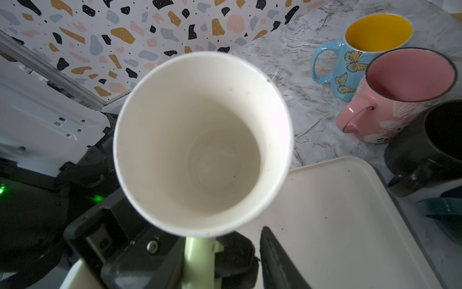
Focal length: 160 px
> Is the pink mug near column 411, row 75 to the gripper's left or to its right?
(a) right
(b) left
a
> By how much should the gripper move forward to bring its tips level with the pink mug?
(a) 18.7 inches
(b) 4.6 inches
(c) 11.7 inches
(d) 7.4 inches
d
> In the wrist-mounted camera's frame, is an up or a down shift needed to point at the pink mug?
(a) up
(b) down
a
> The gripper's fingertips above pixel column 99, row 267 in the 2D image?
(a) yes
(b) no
a
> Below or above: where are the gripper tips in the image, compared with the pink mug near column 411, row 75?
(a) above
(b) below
b
